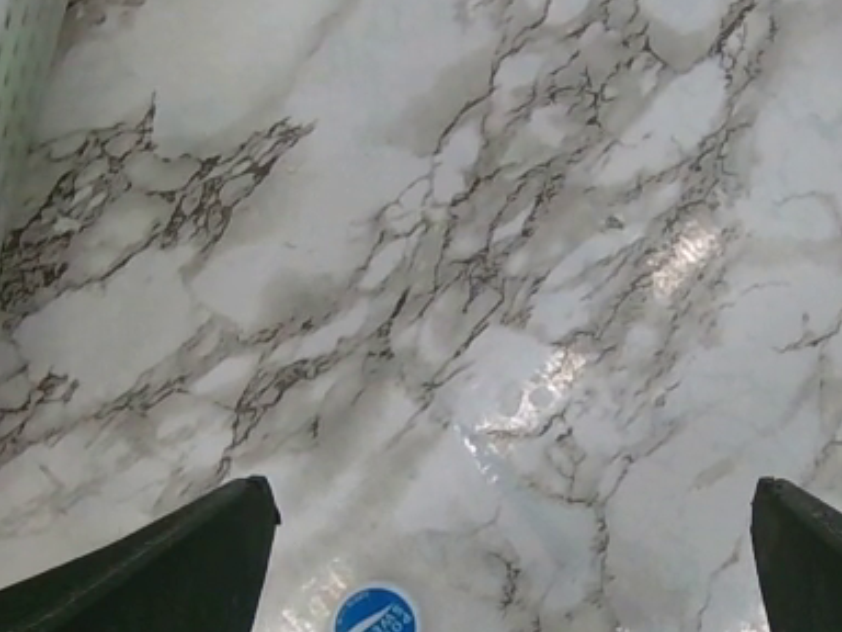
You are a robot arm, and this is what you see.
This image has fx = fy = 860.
Which way would a fan aimed from the blue bottle cap at (x=376, y=628) at the marble at (x=518, y=260) push the air, right or left as seen by the camera? right
To guard the blue bottle cap at (x=376, y=628) against a sideways collision with the marble at (x=518, y=260), on which side of the blue bottle cap at (x=376, y=628) should a bumper go, right or left? right
